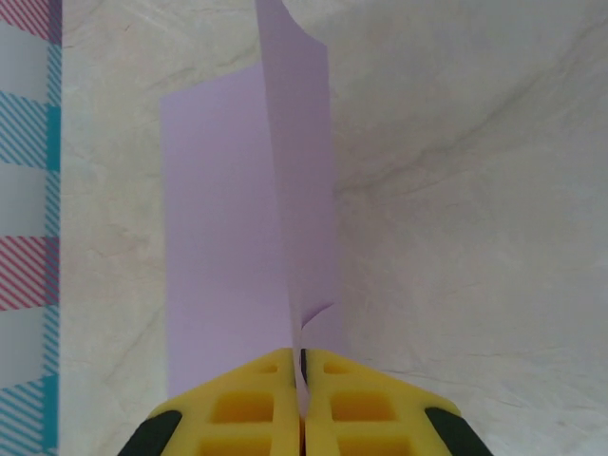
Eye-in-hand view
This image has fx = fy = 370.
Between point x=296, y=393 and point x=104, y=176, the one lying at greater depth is point x=104, y=176.
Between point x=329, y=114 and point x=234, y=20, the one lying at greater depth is point x=234, y=20.
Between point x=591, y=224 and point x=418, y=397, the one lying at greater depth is point x=591, y=224.
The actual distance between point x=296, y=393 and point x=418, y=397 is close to 0.02 meters.
